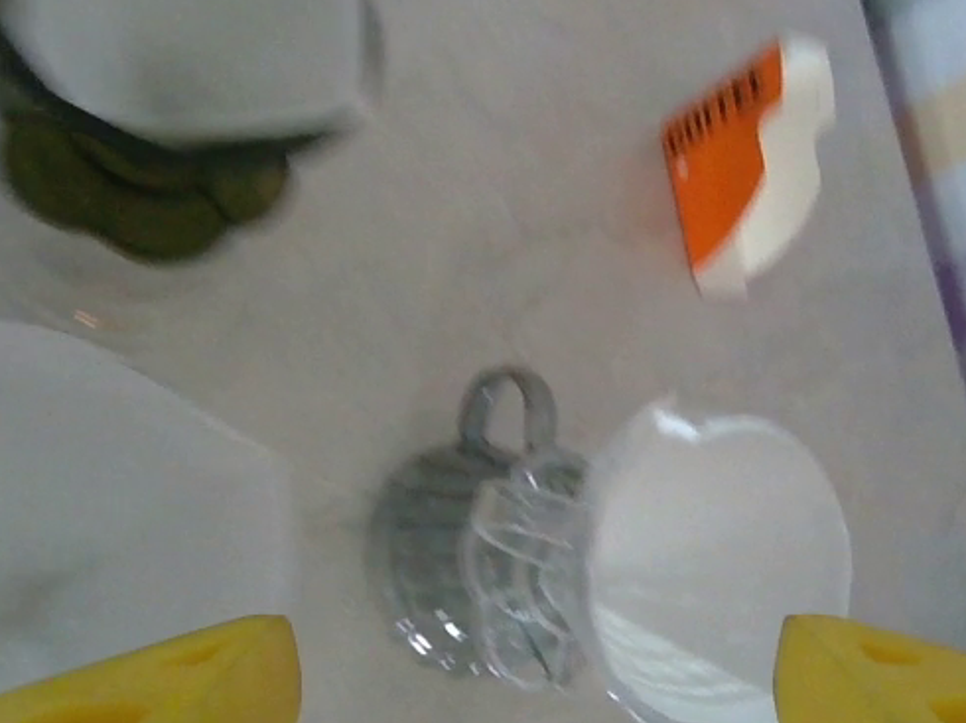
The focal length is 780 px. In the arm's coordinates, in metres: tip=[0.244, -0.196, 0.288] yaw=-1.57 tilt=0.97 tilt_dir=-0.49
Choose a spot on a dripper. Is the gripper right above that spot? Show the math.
Dripper: pixel (482, 560)
Going straight down, the gripper lands at: (151, 658)
Gap right in the picture ≈ 0.090 m
Gap up in the picture ≈ 0.033 m
Picture right, in the arm's axes = (cos(yaw), sin(yaw)) = (cos(-1.57), sin(-1.57)) = (0.001, -1.000)
Picture up, in the arm's axes = (-sin(yaw), cos(yaw)) = (1.000, 0.001)
Move = gap right × picture right + gap up × picture up = 0.090 × (0.001, -1.000) + 0.033 × (1.000, 0.001) = (0.033, -0.090) m
Target = tip + move = (0.244, -0.196) + (0.033, -0.090) = (0.277, -0.286) m
Length of the move = √(0.033² + (-0.090)²) = 0.096 m
Lined up (within 0.02 m)? 0.096 ≥ 0.02, so no
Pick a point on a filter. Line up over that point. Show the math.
Filter: pixel (710, 570)
Going straight down, the gripper lands at: (151, 658)
Gap right in the picture ≈ 0.160 m
Gap up in the picture ≈ 0.029 m
Picture right, in the arm's axes = (cos(yaw), sin(yaw)) = (cos(-1.57), sin(-1.57)) = (0.001, -1.000)
Picture up, in the arm's axes = (-sin(yaw), cos(yaw)) = (1.000, 0.001)
Move = gap right × picture right + gap up × picture up = 0.160 × (0.001, -1.000) + 0.029 × (1.000, 0.001) = (0.029, -0.160) m
Target = tip + move = (0.244, -0.196) + (0.029, -0.160) = (0.273, -0.356) m
Length of the move = √(0.029² + (-0.160)²) = 0.163 m
Already lined up (within 0.02 m)? 0.163 ≥ 0.02, so no
